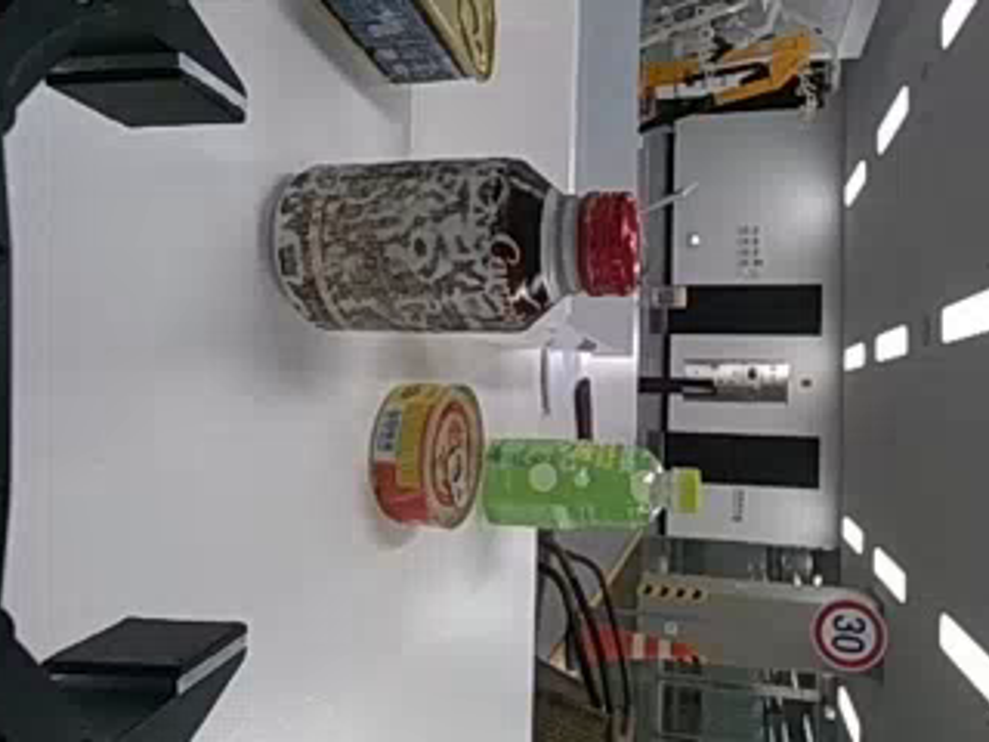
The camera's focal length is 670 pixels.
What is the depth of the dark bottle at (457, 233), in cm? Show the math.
Actual size ~ 9.9 cm
Endpoints: (457, 162), (457, 329)
Size in pixels = 329 - 162 = 167 px
Depth = focal length * actual size / size in pixels = 670 * 9.9 / 167 = 39.7 cm
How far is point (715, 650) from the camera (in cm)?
787.3
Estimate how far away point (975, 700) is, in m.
4.74
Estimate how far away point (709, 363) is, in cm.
1128.0
